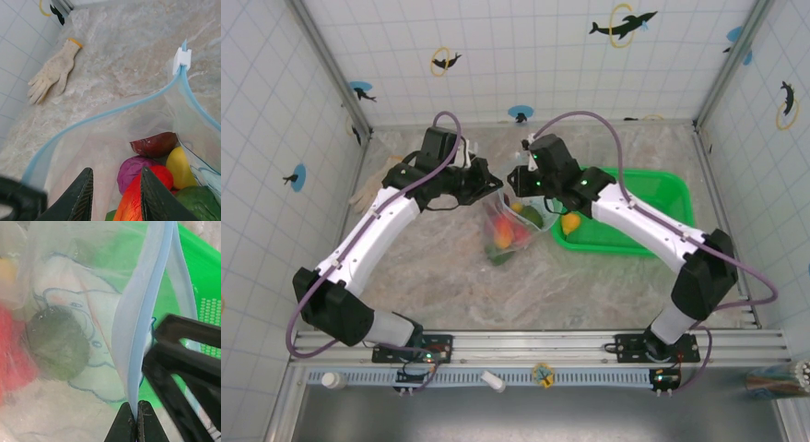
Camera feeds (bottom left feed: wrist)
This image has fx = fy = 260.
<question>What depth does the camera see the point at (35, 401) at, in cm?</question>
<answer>33.0 centimeters.</answer>
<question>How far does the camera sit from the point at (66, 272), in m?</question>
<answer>0.336 meters.</answer>
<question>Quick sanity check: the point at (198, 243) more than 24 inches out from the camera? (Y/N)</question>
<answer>N.</answer>
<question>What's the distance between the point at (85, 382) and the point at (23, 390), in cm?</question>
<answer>8.3 centimeters.</answer>
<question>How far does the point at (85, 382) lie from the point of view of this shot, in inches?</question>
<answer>14.2 inches.</answer>
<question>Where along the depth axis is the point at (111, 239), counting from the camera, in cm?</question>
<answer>34.9 centimeters.</answer>
